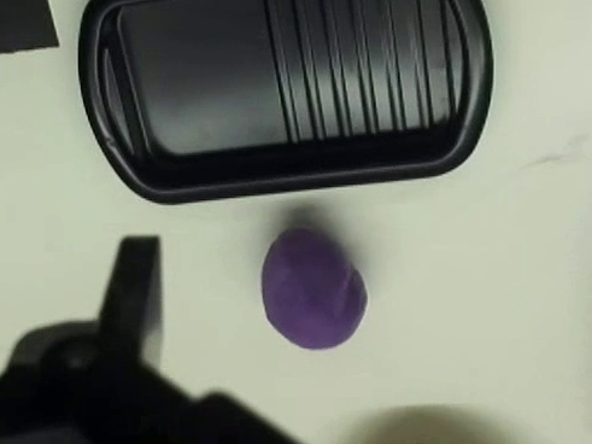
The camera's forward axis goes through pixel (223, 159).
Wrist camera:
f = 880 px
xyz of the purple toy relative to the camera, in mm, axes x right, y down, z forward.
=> 59, 81, 582
